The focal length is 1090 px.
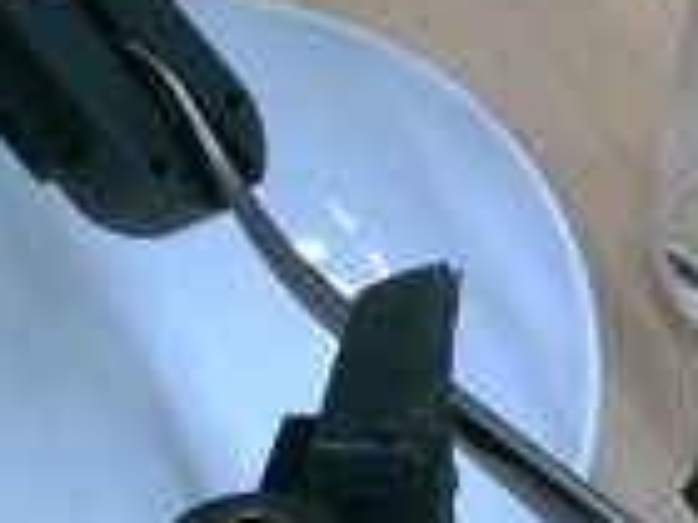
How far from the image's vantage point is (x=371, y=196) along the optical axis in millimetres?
245

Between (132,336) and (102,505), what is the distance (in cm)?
3.8

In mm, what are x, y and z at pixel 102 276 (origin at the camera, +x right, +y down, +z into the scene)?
(-52, 3, 240)

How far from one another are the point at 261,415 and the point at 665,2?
168mm

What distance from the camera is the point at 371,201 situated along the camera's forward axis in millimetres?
244

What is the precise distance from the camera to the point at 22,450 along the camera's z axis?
217mm

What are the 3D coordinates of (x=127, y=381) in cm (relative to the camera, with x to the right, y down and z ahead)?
(-4.4, 2.4, 22.5)

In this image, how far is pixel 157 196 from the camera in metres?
0.156

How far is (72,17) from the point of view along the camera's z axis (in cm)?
15.1

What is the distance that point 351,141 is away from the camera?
25.1 cm

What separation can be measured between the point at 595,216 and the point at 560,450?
79 mm

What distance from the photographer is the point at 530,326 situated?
211 mm

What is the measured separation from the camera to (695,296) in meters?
0.226

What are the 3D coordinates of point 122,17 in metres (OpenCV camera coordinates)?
(-0.031, -0.034, 0.156)

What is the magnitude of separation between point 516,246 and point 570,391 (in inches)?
1.48

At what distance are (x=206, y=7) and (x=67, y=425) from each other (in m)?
0.107

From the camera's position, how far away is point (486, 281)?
8.79 inches
